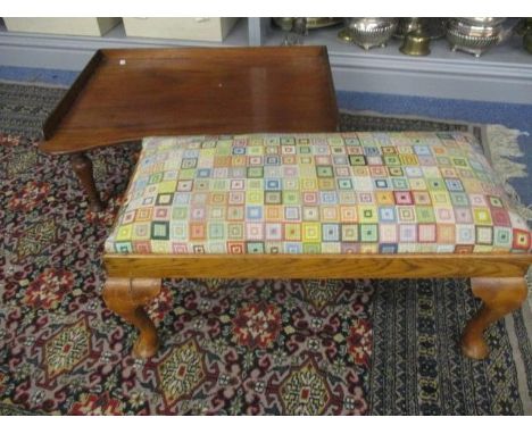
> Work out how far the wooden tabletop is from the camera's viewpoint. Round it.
About 172 centimeters from the camera.
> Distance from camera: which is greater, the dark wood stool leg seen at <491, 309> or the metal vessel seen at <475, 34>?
I think the metal vessel.
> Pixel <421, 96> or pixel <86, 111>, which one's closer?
Pixel <86, 111>, by the look of it.
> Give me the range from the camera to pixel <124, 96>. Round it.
Roughly 172 centimeters from the viewpoint.
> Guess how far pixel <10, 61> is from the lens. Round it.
It's about 239 centimeters away.
